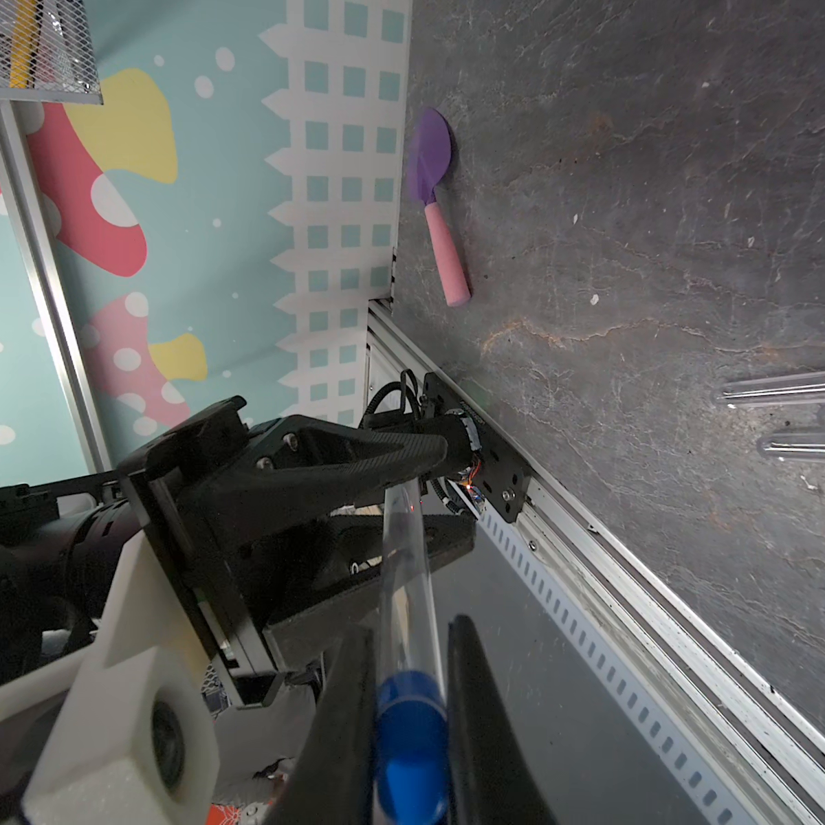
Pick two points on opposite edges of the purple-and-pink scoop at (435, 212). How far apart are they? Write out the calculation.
Physical size ≈ 20.0 cm
Endpoints: (423, 112), (446, 301)
Size in pixels = √((446 − 423)² + (301 − 112)²) = 190 px
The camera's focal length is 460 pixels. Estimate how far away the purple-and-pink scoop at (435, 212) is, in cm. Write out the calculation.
Distance = focal length × physical size / size in pixels = 460 × 20.0 / 190 = 48.4 cm
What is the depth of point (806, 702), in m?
0.260
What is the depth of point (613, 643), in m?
0.380
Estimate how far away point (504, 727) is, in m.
0.058
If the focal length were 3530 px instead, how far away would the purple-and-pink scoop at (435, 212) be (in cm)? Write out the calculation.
Distance = focal length × physical size / size in pixels = 3530 × 20.0 / 190 = 371.6 cm
